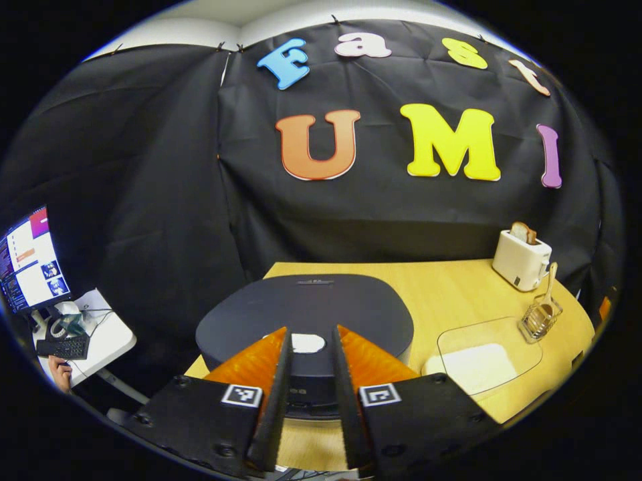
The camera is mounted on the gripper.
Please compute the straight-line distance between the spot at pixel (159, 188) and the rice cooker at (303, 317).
~727 millimetres
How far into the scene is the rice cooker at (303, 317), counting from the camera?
About 213 millimetres.
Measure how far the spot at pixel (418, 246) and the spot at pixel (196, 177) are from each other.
My estimate is 857 millimetres.
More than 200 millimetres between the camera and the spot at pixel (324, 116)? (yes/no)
Yes.
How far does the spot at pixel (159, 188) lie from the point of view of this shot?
The depth is 574 millimetres.
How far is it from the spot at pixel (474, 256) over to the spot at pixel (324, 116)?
Just about 773 millimetres.
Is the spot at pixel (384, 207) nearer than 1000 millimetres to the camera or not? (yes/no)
Yes.
